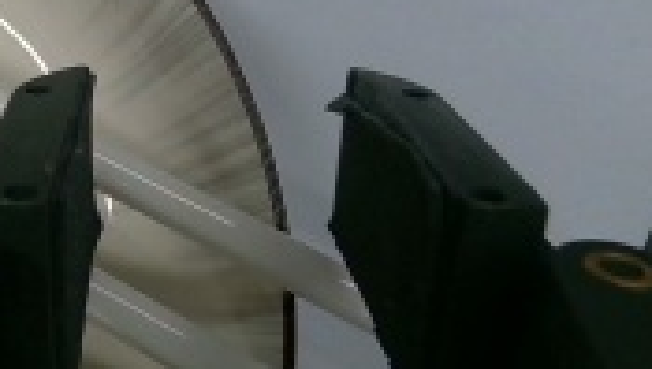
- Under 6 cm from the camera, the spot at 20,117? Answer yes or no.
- no
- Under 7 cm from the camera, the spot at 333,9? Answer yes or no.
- no
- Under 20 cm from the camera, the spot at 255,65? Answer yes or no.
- yes
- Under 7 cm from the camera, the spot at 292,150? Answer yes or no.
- no
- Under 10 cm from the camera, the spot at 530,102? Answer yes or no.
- no
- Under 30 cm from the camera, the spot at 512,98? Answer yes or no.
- yes
